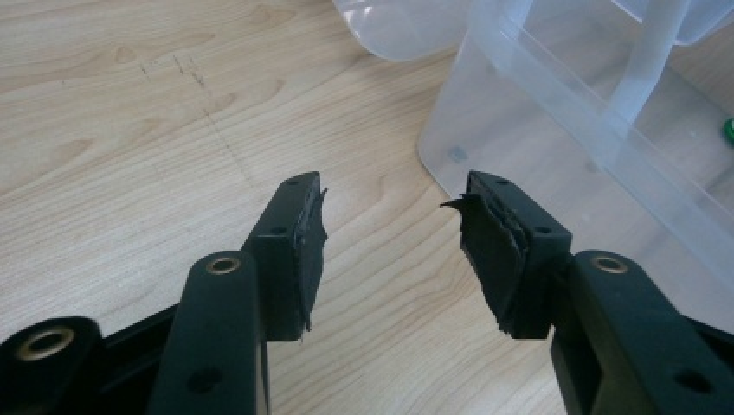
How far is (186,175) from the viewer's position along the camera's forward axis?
0.669ft

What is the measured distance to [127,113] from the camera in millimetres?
216

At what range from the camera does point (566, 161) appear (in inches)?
6.19

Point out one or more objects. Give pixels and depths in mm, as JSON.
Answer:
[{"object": "tabletop", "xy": [130, 130], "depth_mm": 211}]

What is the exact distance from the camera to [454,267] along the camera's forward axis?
209 millimetres

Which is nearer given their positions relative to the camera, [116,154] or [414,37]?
[116,154]

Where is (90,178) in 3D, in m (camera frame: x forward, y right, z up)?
(0.192, -0.142, 0.015)

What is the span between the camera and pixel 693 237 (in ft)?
0.404

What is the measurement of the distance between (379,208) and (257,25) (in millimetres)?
170

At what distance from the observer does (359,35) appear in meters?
0.282

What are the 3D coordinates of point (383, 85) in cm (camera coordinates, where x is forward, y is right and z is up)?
(26.9, 1.2, 8.7)

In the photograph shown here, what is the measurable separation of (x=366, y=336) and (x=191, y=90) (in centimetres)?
18.1

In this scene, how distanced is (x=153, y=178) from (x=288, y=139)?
0.077 metres

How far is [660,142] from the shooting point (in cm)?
30.1

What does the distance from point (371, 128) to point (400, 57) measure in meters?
0.071

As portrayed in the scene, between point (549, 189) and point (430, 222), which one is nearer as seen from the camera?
point (430, 222)

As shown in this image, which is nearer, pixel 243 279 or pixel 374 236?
pixel 243 279

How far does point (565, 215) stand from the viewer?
0.797ft
